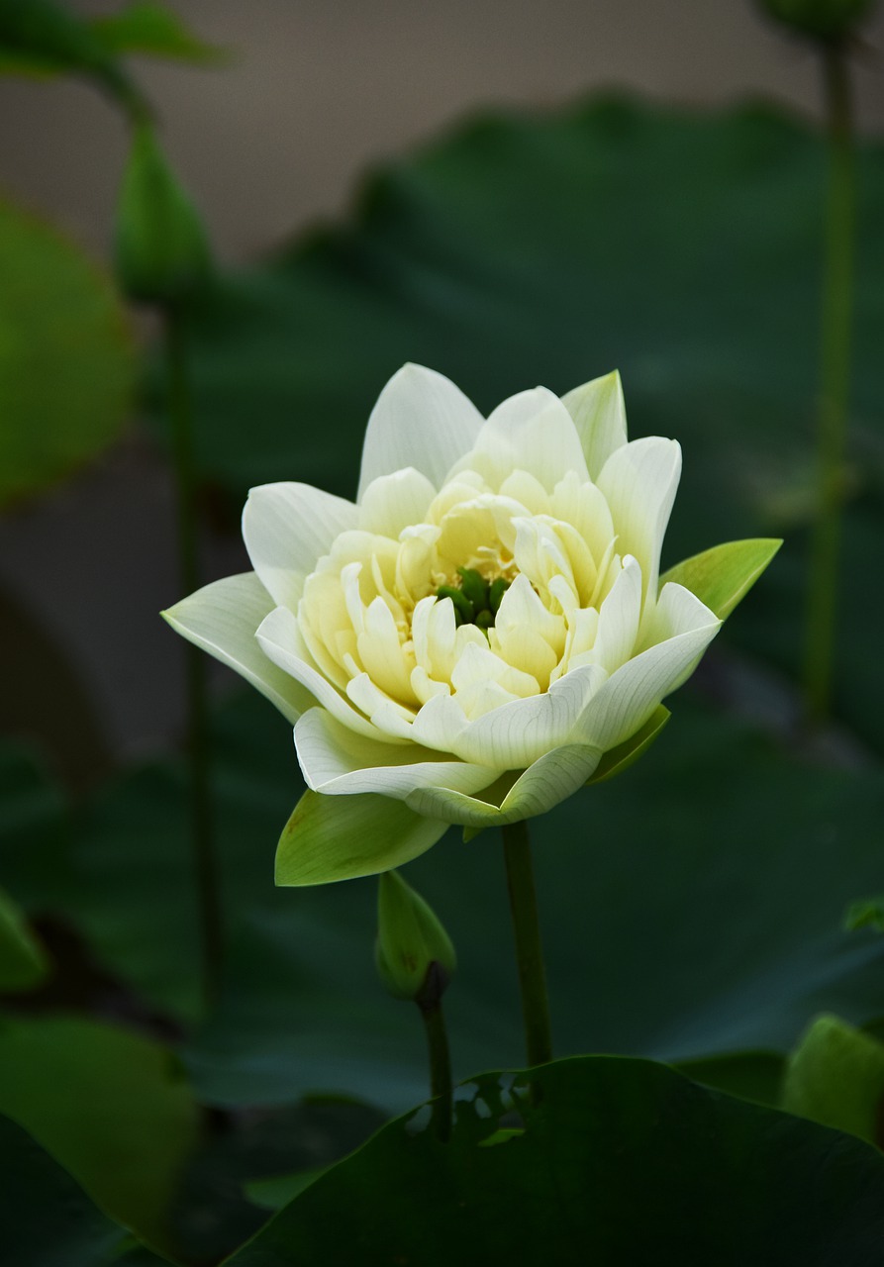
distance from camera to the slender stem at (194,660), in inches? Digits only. 32.9
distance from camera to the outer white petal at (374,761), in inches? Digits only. 20.9
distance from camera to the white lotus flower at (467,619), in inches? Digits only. 21.3
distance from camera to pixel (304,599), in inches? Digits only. 20.8
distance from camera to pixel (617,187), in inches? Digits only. 43.6
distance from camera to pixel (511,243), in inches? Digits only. 43.1
